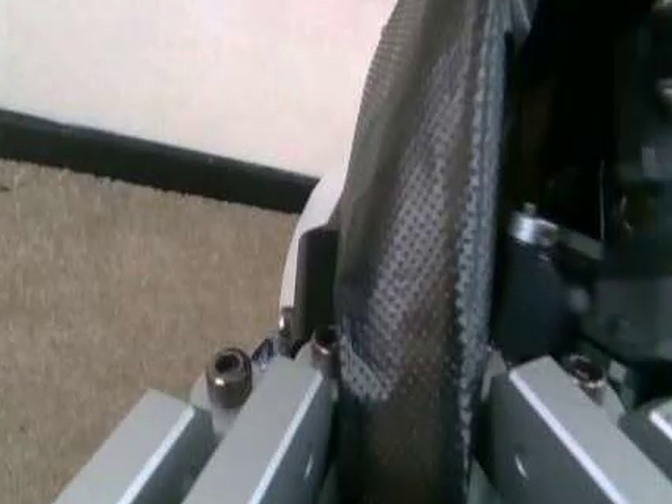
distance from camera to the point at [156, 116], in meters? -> 0.544 meters
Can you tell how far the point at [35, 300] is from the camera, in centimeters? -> 47.9 centimeters
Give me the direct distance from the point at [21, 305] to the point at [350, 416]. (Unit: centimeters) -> 48.6 centimeters
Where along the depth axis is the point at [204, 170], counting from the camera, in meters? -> 0.608 meters
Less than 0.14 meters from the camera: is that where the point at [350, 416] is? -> yes
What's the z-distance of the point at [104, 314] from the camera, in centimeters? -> 50.6 centimeters
